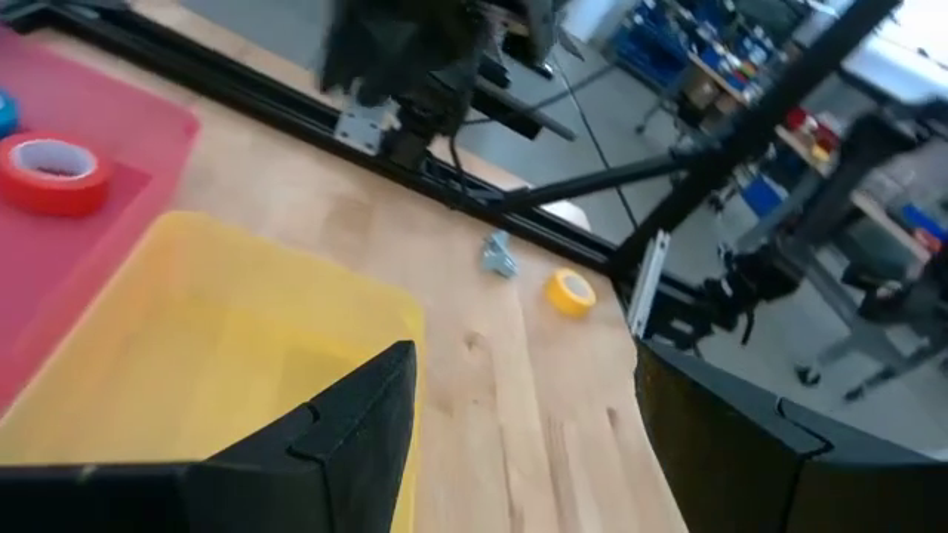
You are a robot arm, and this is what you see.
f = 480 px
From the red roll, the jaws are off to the right as seen in the photo.
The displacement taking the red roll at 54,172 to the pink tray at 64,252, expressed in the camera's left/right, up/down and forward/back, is 2.1 centimetres right, 5.7 centimetres down and 1.6 centimetres back.
